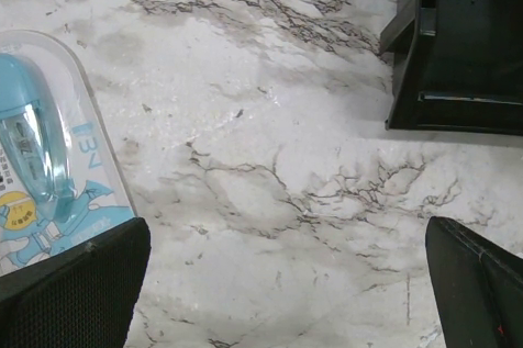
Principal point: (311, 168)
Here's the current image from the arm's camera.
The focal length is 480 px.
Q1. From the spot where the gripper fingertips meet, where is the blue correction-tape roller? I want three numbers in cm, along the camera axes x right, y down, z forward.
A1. [-14.4, -2.8, 11.4]

